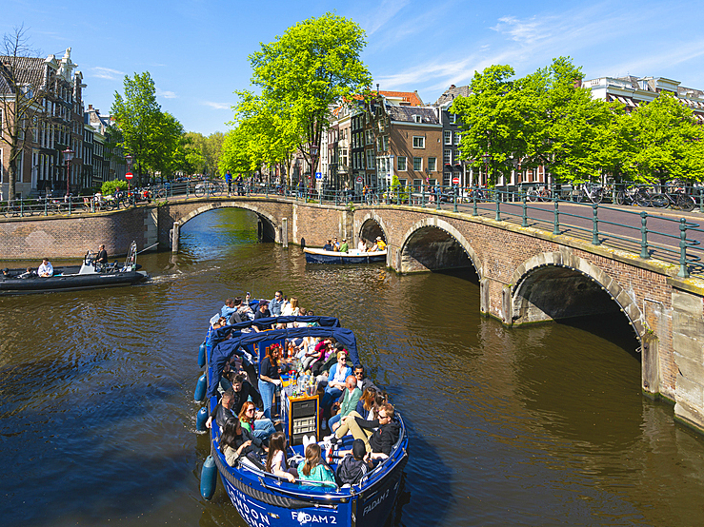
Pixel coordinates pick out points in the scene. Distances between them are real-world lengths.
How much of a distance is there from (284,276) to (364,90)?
21275mm

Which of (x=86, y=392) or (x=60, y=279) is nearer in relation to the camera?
(x=86, y=392)

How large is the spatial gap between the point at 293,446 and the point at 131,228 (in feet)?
111

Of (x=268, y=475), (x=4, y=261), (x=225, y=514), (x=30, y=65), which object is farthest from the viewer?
(x=30, y=65)

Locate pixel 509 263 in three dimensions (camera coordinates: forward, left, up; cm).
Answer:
(2061, -601, 2)

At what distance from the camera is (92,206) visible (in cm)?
3934

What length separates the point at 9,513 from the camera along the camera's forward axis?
983 cm

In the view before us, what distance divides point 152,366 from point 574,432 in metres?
12.4

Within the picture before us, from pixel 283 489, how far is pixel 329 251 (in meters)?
29.2

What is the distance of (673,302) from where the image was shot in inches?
484

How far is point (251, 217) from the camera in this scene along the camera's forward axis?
80.1 meters

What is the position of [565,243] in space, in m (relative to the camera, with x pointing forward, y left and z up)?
(16.82, -6.67, 0.64)

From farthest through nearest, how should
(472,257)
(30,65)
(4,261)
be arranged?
(30,65) → (4,261) → (472,257)

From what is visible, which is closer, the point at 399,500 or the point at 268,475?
the point at 268,475

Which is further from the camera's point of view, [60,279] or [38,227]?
[38,227]

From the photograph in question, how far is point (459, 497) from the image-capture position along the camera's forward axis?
32.6 feet

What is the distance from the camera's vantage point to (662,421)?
1249cm

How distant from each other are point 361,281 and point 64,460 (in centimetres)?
2091

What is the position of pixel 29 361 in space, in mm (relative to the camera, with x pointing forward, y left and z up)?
(17861, 10382, -3152)

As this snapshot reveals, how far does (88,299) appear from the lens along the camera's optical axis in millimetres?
26439

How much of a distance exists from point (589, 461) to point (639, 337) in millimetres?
4186

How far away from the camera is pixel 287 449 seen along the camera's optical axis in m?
9.45

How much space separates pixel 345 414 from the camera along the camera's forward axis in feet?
33.5
